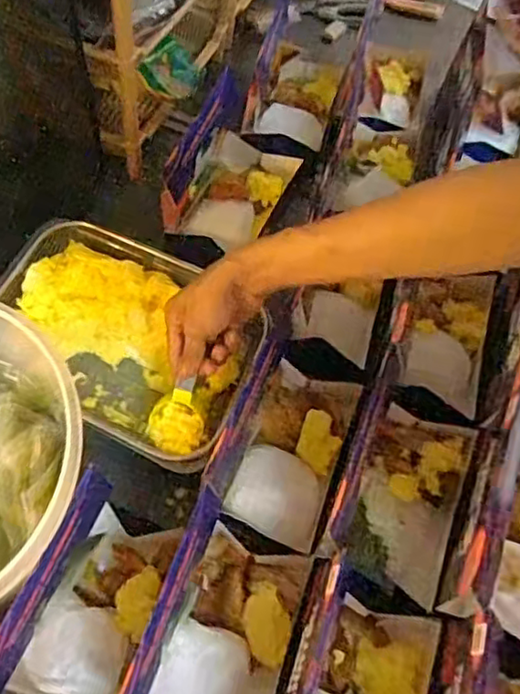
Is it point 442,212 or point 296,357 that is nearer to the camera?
point 442,212

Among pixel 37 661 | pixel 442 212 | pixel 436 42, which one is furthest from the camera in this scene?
pixel 436 42

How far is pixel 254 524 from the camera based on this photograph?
636 millimetres

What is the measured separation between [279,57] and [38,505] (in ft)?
2.13

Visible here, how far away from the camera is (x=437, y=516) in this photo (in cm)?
65.2

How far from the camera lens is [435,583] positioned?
0.63 metres

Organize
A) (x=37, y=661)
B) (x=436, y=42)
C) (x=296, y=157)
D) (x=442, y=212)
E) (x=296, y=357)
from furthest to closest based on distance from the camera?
(x=436, y=42)
(x=296, y=157)
(x=296, y=357)
(x=37, y=661)
(x=442, y=212)

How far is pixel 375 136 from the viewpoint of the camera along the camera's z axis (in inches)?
32.64

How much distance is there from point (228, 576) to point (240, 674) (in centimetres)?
7.6

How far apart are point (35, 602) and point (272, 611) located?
0.724 feet

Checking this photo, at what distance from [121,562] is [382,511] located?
0.25m

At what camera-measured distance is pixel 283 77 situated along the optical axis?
2.842 feet

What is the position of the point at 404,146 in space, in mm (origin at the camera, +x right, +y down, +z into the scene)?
(180, -257, 821)

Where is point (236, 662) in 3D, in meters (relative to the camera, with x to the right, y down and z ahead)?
(-0.025, 0.266, 0.600)

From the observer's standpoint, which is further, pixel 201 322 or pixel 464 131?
pixel 464 131

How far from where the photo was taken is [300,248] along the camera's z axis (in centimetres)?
53.5

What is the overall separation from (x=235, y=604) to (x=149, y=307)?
30.3 centimetres

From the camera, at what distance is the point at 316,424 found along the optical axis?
684 mm

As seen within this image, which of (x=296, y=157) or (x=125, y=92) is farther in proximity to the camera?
(x=296, y=157)

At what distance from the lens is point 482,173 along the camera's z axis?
0.45 meters

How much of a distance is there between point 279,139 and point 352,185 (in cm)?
11.5

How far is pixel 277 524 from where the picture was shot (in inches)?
25.08

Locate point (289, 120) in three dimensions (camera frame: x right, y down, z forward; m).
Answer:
(0.039, -0.311, 0.856)
